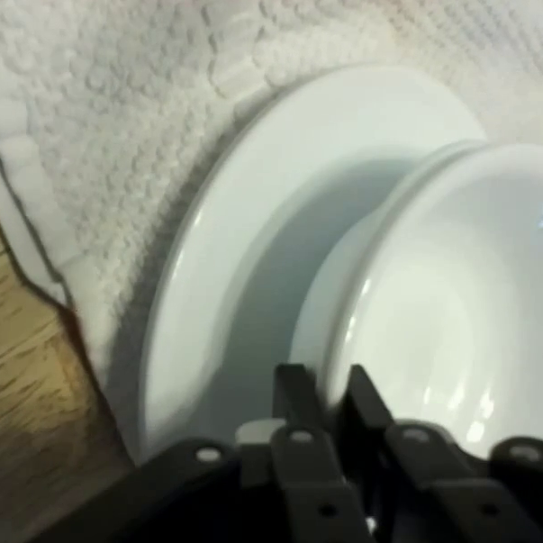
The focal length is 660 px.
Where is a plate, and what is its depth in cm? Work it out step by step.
Pixel: (325, 151)
Endpoints: (124, 443), (413, 69)
Size in the image = sqrt((413 - 124)**2 + (443 - 69)**2) = 473 px
Physical size ~ 13.3 cm
Distance = focal length * physical size / size in the image = 660 * 13.3 / 473 = 18.6 cm
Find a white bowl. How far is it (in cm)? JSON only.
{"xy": [465, 295], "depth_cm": 21.9}
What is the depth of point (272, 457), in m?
0.122
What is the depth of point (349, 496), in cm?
10.1
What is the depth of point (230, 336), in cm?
16.8
